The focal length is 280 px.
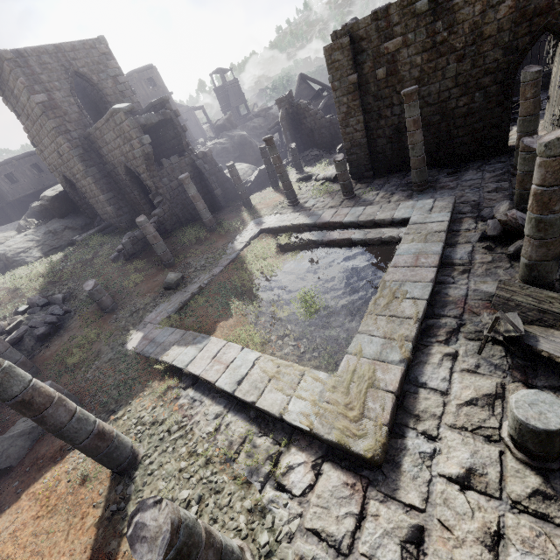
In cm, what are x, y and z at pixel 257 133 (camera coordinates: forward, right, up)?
(4616, -368, 2416)

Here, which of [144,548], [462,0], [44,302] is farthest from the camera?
[44,302]

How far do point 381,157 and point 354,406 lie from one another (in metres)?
14.1

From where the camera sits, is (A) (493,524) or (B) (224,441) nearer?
(A) (493,524)

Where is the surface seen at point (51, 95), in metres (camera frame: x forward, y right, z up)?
(16.08, -13.14, 10.58)

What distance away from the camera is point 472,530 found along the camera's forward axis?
3705mm

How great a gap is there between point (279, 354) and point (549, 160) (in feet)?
21.9

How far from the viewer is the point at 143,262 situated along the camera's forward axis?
1463 cm

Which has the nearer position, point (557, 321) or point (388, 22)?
point (557, 321)

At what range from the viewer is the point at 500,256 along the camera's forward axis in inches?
290

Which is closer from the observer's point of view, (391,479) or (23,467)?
(391,479)

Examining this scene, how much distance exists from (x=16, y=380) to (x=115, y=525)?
3244 mm

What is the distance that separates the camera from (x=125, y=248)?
14875 mm

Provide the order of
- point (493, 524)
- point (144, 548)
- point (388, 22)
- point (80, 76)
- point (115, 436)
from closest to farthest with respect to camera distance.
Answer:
point (144, 548)
point (493, 524)
point (115, 436)
point (388, 22)
point (80, 76)

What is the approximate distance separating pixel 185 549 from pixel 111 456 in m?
3.60

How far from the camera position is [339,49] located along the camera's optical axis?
12789mm

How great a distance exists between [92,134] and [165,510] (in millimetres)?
20136

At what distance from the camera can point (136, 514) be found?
3.17m

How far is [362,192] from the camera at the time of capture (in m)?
14.5

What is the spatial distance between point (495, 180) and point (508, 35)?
5.30 meters

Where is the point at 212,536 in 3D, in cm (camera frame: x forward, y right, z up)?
(360, -87, -331)

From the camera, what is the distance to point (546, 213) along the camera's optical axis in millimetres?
4973

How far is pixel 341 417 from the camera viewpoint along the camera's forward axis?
5.14m
